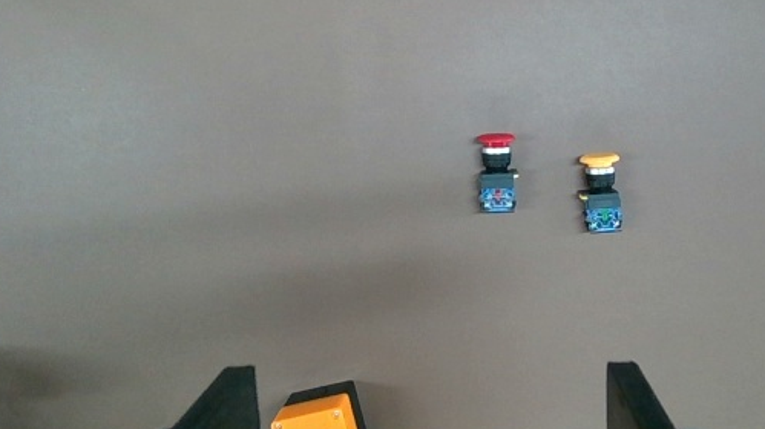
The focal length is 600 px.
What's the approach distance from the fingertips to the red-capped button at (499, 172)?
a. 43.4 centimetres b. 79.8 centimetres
a.
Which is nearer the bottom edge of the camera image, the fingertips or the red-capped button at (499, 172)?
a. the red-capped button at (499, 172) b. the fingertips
b.
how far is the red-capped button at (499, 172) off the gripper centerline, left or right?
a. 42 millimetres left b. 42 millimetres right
b.
